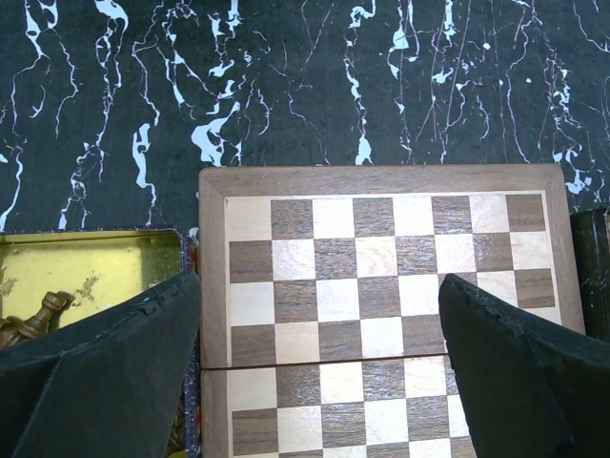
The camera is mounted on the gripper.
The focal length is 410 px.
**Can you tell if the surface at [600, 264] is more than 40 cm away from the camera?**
no

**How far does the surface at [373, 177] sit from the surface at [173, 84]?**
17.9 cm

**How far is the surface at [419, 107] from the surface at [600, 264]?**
18.7 cm

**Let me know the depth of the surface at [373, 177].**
31.3 cm

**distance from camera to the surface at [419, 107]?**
35.0 cm

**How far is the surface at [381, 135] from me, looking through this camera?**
34.4 cm

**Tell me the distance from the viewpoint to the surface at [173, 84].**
34.1 cm

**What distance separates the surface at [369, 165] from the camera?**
34.0 cm

